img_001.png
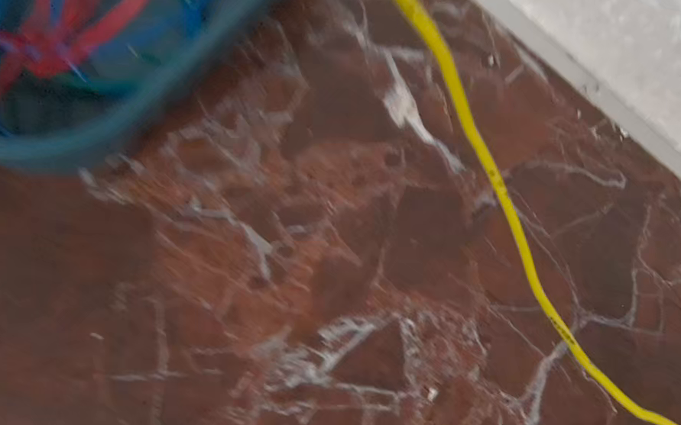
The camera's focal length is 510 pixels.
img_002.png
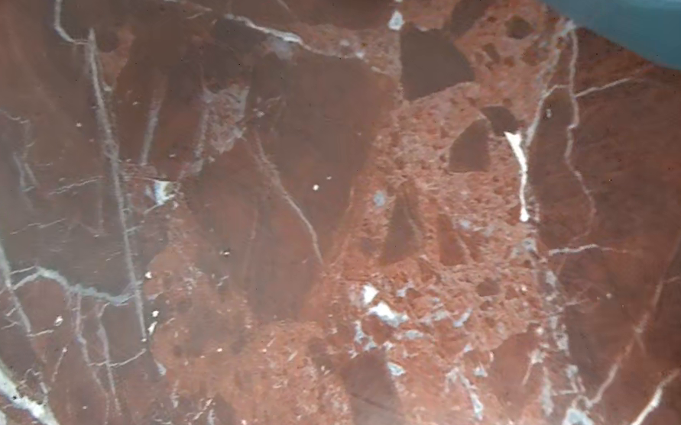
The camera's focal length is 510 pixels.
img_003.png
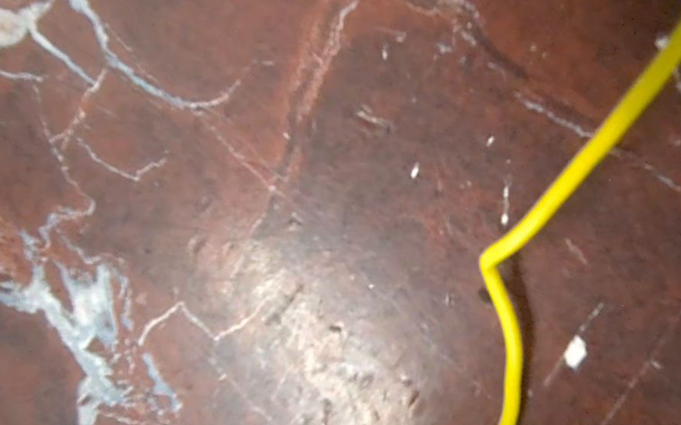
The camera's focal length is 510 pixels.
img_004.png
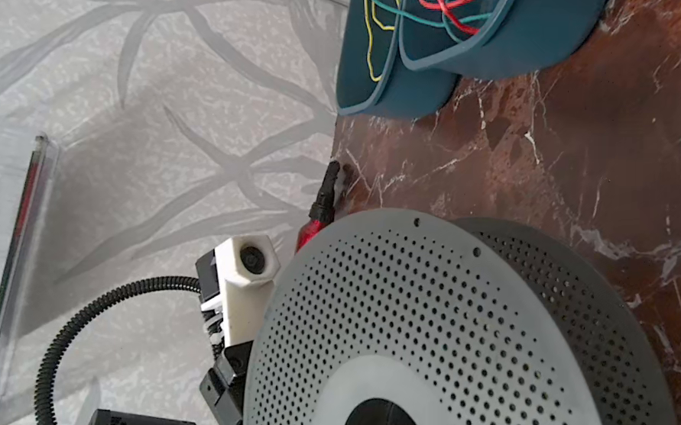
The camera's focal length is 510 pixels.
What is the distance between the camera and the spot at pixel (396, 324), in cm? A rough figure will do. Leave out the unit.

20

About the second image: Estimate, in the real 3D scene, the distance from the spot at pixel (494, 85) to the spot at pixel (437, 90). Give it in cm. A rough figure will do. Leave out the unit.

2

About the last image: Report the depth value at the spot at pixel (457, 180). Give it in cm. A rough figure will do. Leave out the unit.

40

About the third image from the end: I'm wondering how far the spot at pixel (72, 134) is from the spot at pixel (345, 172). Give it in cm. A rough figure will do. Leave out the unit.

15

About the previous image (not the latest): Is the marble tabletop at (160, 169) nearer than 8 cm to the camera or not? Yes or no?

No.

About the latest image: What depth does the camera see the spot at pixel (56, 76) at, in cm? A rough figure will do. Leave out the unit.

78

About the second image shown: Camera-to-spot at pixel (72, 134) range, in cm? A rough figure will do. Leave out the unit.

28

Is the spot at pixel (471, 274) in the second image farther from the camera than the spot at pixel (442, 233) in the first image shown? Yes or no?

No.

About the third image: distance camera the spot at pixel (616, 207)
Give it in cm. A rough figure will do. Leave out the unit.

9

